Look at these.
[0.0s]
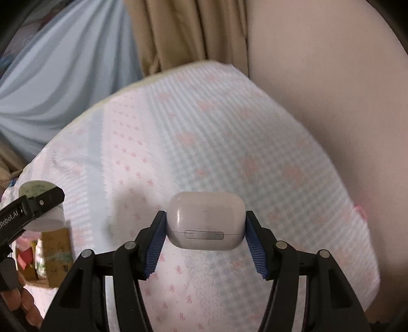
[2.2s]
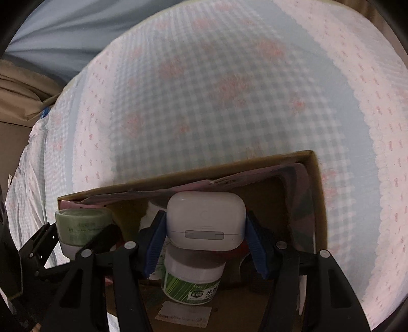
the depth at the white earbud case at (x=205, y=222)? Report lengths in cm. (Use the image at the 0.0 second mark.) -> about 10.1 centimetres
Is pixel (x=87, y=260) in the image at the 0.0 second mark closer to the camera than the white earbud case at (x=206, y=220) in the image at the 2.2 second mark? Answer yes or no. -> yes
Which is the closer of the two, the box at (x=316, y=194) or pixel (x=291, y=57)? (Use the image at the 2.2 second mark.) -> the box at (x=316, y=194)
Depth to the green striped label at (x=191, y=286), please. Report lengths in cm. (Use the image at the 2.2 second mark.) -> about 12.2 centimetres
